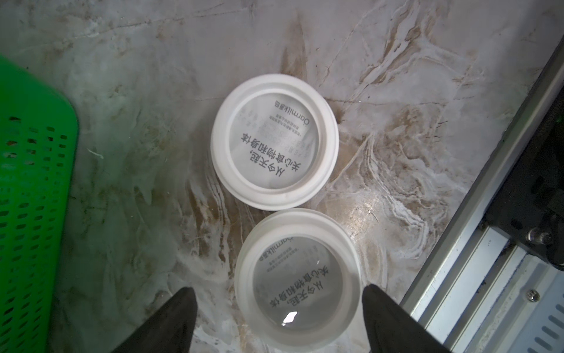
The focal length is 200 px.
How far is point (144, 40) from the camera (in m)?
0.18
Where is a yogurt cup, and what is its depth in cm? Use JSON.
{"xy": [275, 133], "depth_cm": 11.3}
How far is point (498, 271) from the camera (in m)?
0.18
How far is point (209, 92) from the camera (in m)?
0.18
